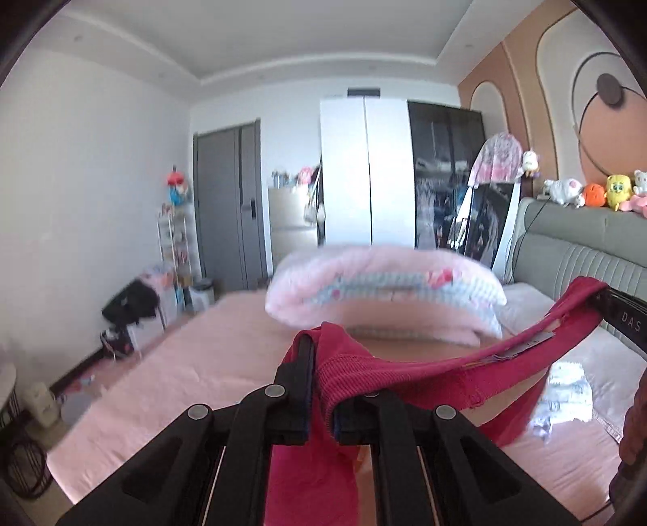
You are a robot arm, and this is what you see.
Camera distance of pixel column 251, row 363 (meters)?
About 0.783 meters.
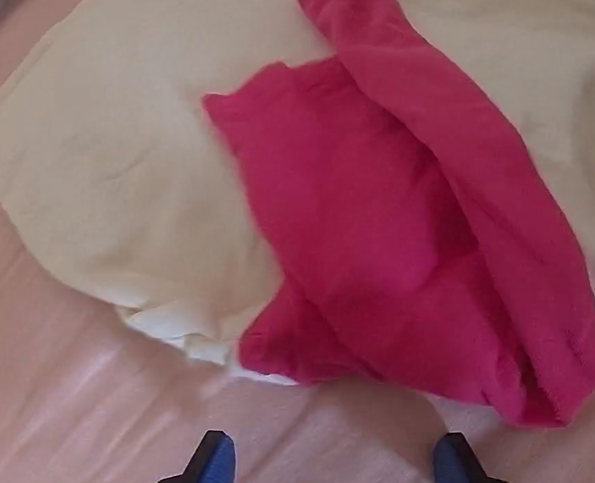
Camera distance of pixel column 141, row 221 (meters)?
About 0.163 meters.
